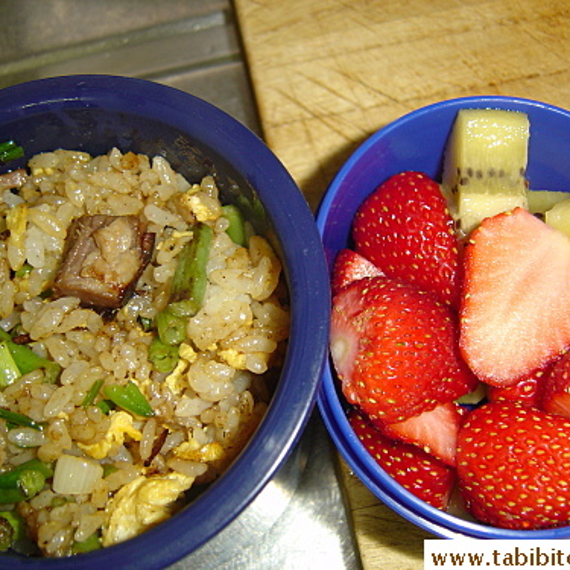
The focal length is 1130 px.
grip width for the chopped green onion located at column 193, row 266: 0.6 cm
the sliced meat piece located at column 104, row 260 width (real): 1.8 cm
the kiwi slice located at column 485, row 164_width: 1.8 cm
